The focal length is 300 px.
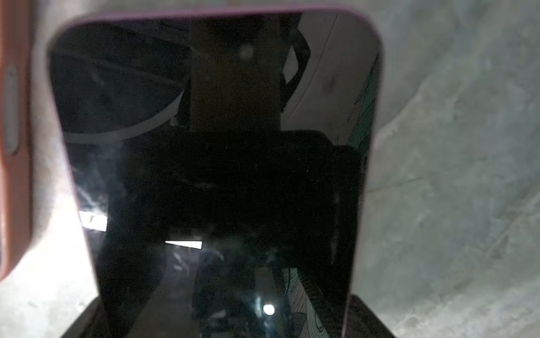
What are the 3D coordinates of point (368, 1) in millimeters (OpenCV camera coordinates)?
(21, -35, 68)

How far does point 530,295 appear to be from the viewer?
4.30 inches

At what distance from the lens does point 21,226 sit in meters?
0.074

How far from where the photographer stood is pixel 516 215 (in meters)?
0.096

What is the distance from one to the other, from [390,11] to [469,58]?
22mm

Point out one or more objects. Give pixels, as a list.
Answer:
- purple-edged phone (215, 157)

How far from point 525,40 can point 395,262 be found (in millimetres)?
62

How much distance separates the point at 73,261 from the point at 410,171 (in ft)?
0.333

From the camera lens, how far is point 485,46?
2.99 inches

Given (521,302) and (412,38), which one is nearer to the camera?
(412,38)

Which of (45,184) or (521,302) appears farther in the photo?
(521,302)

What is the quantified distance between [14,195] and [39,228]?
1.7 centimetres

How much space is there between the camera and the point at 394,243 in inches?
3.79

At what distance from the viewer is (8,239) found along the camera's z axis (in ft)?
0.233

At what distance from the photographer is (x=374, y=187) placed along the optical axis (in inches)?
3.46

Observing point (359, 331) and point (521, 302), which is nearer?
point (359, 331)

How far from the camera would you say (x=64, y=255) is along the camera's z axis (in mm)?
86

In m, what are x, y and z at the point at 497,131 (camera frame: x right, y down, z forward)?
(0.057, -0.009, 0.085)
